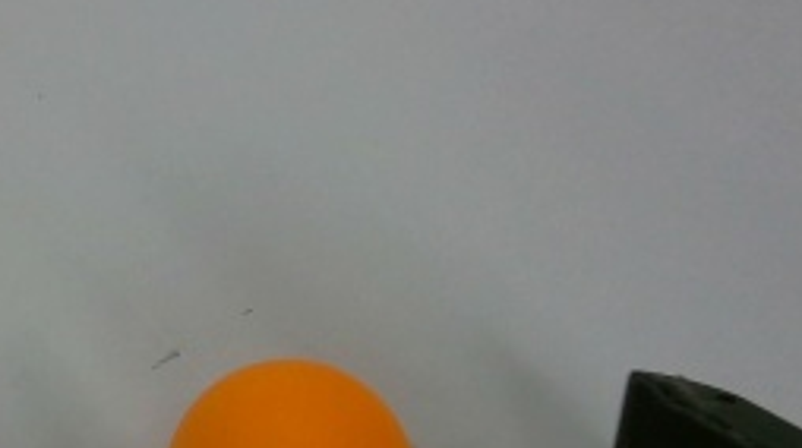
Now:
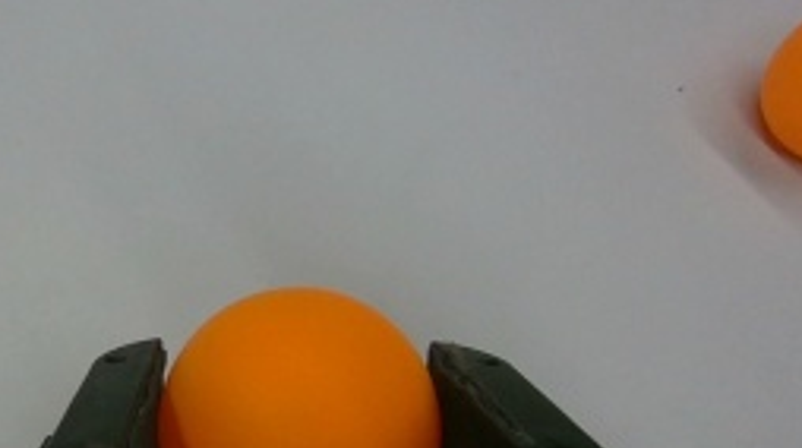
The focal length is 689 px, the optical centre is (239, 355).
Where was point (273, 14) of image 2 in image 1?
out of view
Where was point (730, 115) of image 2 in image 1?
out of view
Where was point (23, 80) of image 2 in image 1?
out of view
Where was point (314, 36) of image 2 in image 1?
out of view
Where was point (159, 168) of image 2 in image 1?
out of view
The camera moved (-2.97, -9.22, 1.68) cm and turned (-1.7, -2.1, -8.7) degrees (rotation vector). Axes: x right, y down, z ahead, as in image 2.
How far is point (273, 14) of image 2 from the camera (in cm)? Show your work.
In image 1: out of view, so can't triangulate
Estimated depth ≈ 18.9 cm
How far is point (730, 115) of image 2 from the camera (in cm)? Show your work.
In image 1: out of view, so can't triangulate
Estimated depth ≈ 18.5 cm
